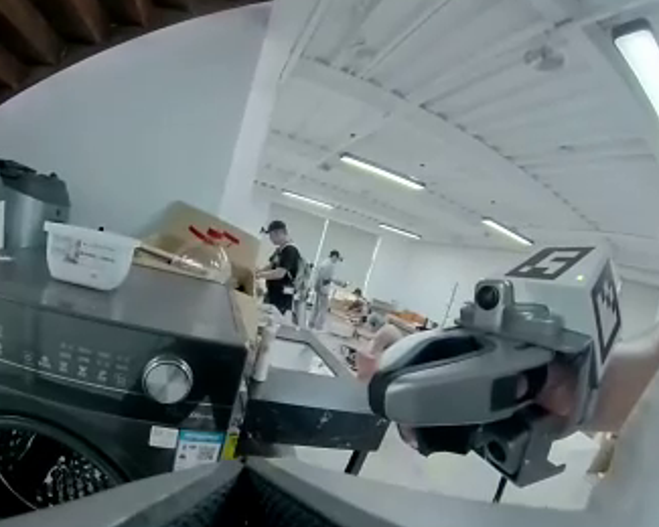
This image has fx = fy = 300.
pixel [301, 390] or pixel [149, 390] nearer to camera Answer: pixel [149, 390]
depth of pixel [217, 23]
Answer in cm. Number only. Answer: 159.1
Tell me the distance from the camera to pixel [246, 155]. Answer in cm. Number only. Answer: 213.7
